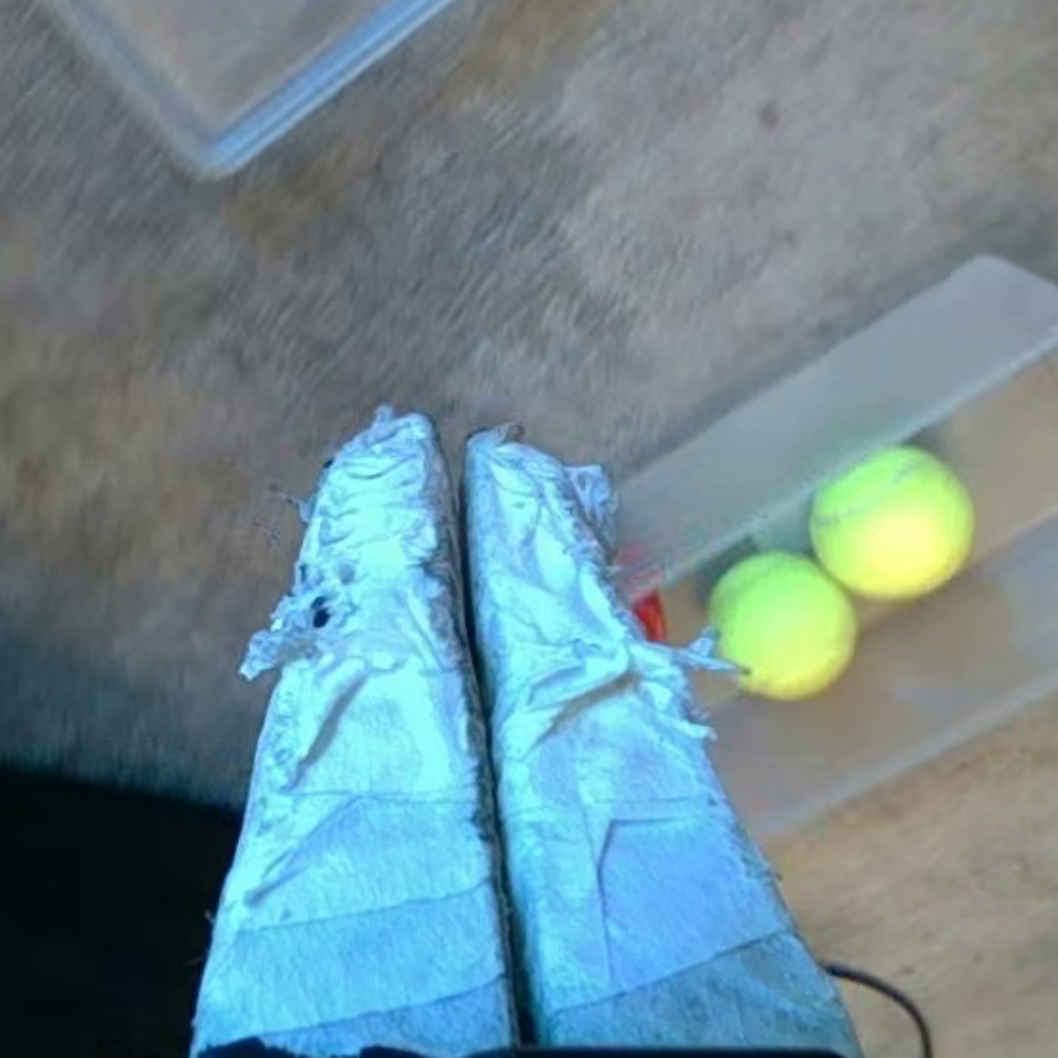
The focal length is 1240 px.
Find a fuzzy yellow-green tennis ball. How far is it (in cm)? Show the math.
Location: (896, 517)
Opposite edges: (829, 571), (962, 482)
Span in pixels = sqrt((962 - 829)^2 + (571 - 482)^2) = 160 px
Real span ≈ 6.3 cm
Distance = focal length * real span / span in pixels = 1240 * 6.3 / 160 = 48.8 cm
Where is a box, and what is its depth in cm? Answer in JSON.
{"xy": [997, 378], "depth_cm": 44.5}
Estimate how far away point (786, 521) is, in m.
0.559
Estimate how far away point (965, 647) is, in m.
0.580
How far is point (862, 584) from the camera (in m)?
0.519
